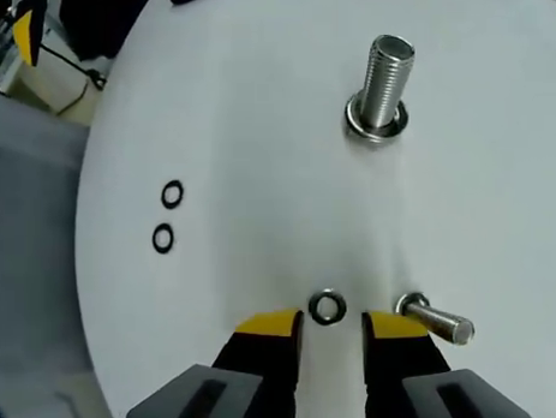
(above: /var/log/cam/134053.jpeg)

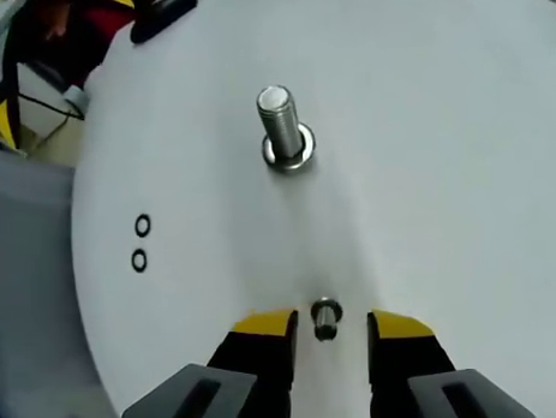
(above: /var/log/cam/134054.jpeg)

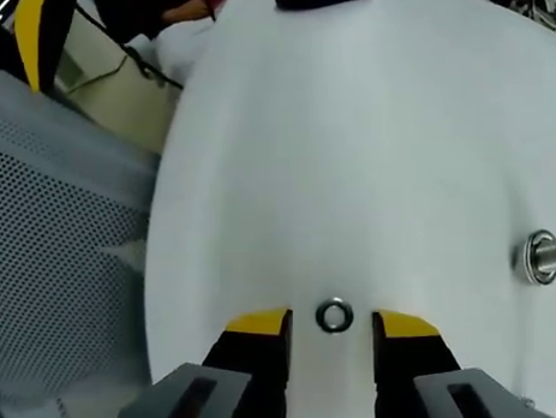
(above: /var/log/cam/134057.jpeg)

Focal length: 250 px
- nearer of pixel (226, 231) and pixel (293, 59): pixel (226, 231)
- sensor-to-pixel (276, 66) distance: 17.7 cm
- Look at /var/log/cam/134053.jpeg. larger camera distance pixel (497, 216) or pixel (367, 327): pixel (497, 216)
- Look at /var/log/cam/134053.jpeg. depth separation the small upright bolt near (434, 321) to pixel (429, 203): 4.6 cm
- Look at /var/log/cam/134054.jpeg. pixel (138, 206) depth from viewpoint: 19.6 cm
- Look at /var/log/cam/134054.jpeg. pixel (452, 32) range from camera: 18.9 cm
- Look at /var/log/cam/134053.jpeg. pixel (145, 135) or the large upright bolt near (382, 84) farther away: pixel (145, 135)
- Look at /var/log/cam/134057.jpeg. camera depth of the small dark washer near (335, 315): 12.0 cm
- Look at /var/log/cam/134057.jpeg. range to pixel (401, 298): 11.5 cm
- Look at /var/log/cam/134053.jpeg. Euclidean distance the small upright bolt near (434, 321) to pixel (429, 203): 7.1 cm
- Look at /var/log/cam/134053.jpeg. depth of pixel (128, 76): 20.7 cm
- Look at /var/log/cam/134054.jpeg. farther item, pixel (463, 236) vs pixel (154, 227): pixel (154, 227)
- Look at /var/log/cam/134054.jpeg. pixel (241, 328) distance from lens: 9.0 cm
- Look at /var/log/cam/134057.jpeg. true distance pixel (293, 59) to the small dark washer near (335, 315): 18.3 cm
